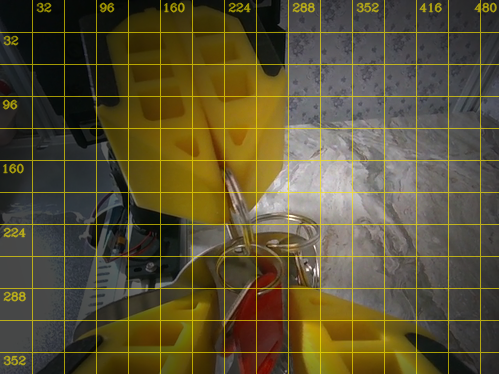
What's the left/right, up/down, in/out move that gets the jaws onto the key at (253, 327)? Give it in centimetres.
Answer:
left 0.0 / down 0.4 / back 0.6
